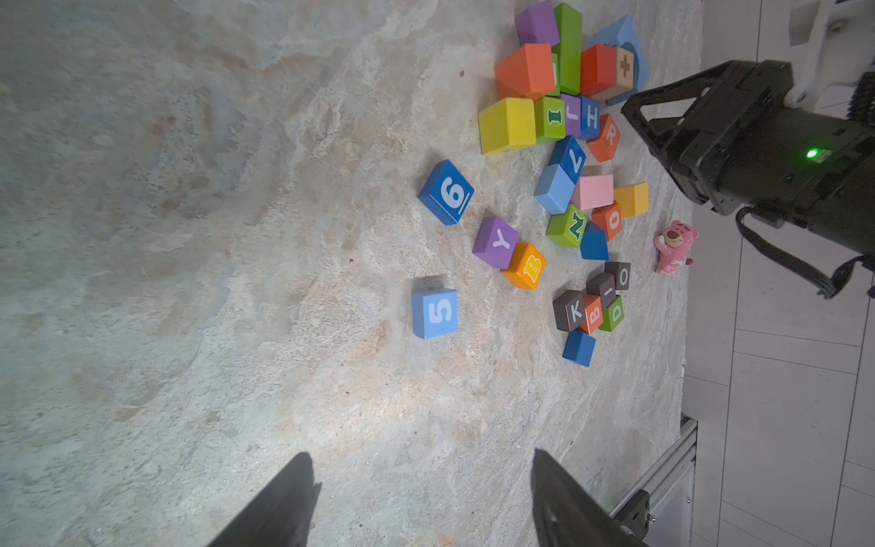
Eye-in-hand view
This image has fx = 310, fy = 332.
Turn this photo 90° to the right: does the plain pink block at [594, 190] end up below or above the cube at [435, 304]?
below
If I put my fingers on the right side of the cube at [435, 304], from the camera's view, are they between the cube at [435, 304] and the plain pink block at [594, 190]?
yes
